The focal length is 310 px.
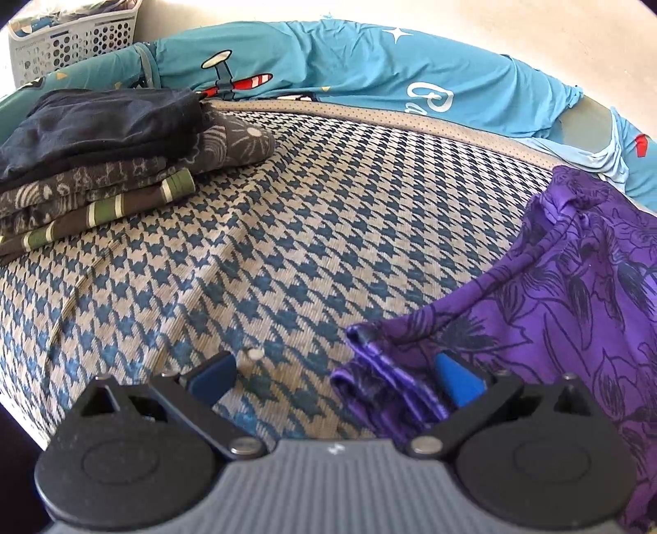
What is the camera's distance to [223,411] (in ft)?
0.437

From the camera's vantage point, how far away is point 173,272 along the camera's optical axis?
0.621 feet

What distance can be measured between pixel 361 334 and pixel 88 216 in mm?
252

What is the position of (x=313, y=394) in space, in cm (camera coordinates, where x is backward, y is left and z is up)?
(-14.5, 1.1, -5.6)

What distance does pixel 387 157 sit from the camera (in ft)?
1.128

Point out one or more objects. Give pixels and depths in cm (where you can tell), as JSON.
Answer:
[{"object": "houndstooth bed cover", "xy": [287, 226], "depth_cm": 24.0}, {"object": "white laundry basket", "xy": [69, 37]}]

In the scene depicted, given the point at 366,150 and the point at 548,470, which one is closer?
the point at 548,470

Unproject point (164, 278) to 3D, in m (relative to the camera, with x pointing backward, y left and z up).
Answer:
(-0.184, 0.116, 0.003)

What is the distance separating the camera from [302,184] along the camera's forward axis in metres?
0.287

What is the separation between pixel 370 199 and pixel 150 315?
0.213 meters

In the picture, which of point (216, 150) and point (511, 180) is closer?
point (216, 150)

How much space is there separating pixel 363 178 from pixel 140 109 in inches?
9.53

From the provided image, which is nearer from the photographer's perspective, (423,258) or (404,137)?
(423,258)

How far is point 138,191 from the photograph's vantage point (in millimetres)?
230

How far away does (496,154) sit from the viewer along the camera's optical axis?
40.0cm

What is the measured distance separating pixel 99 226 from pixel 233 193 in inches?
5.34

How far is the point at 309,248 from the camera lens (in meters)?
0.221

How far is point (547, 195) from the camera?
0.271m
